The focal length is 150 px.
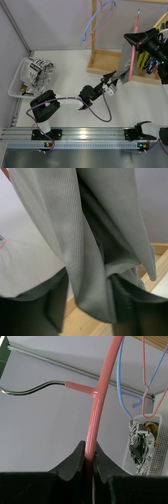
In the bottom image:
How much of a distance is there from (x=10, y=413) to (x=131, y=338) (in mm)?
709

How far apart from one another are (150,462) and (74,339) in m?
0.655

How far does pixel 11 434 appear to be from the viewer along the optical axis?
83.0 centimetres

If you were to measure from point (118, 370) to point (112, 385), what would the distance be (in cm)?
66.7

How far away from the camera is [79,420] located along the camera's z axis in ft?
3.004

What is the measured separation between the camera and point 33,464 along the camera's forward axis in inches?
32.95

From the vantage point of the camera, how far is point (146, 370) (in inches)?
30.20

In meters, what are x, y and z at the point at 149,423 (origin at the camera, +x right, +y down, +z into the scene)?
(0.319, 0.016, 0.706)

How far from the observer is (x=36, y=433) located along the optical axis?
0.857 meters

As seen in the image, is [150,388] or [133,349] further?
[150,388]

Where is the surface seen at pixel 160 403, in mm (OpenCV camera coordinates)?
(464, -101, 877)

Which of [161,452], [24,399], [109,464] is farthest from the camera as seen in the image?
[24,399]

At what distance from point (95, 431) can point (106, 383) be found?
0.104 feet

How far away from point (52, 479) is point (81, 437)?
0.881 m

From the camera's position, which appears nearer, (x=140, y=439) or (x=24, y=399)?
(x=140, y=439)

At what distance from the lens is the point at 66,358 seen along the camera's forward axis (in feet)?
2.829

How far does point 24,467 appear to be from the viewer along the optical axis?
82.7 cm

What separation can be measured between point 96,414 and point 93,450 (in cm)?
2.5

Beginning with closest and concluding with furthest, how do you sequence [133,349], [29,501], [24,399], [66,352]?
[29,501] < [133,349] < [66,352] < [24,399]

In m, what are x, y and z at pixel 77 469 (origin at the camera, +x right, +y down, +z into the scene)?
(-0.003, 0.026, 0.079)

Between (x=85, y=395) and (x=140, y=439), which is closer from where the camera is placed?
(x=140, y=439)

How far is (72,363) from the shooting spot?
90.6 centimetres

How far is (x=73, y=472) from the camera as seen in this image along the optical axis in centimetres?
7.2
